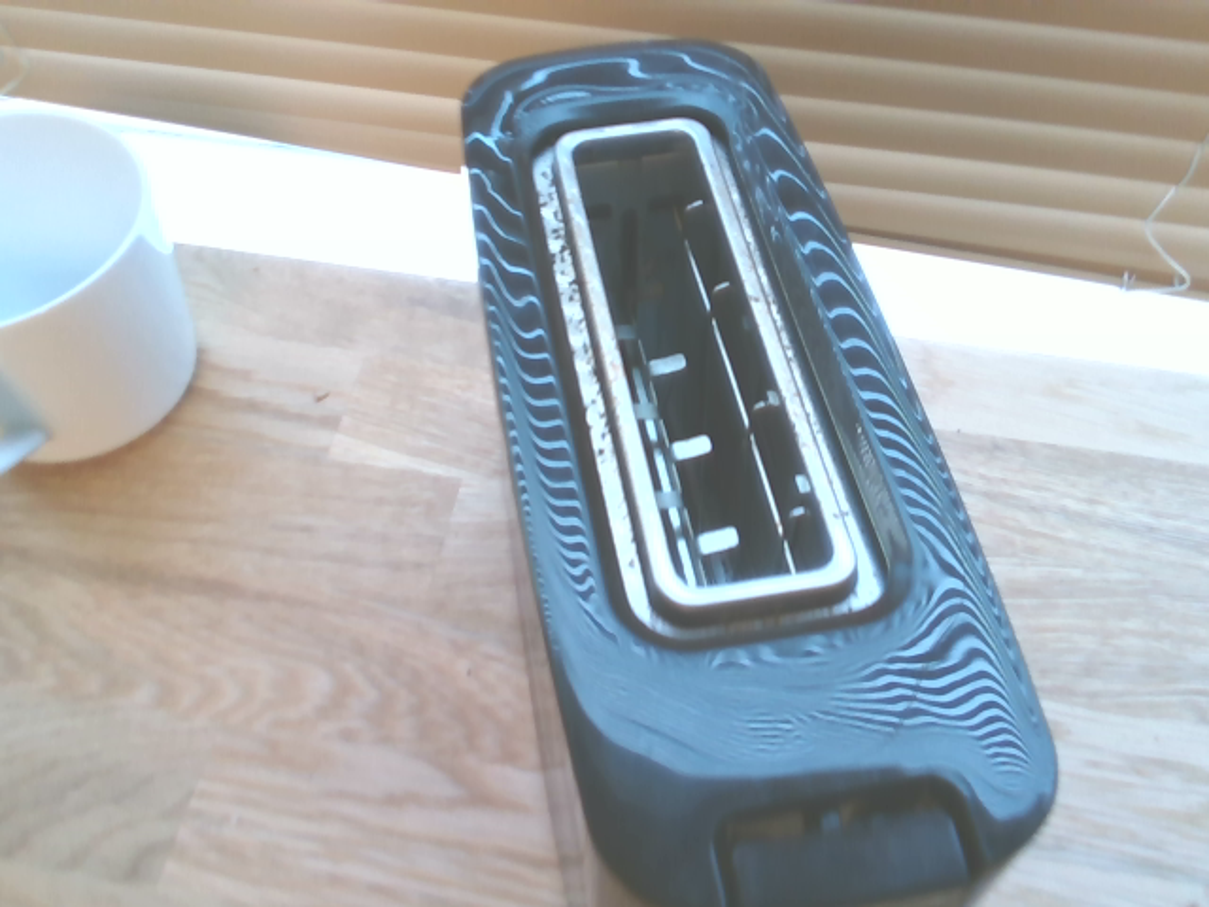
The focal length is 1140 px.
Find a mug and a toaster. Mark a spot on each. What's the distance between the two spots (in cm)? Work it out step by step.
Mug: at (76, 305), depth ≈ 37.1 cm
Toaster: at (756, 624), depth ≈ 21.0 cm
Gap in the image plane ≈ 21.2 cm
Depth gap = 37.1 - 21.0 = 16.1 cm
Total distance = √(gap in the image plane² + depth gap²) = √(21.2² + 16.1²) = 26.6 cm
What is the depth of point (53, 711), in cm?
37.5
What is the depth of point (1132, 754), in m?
0.37
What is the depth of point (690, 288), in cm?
29.6
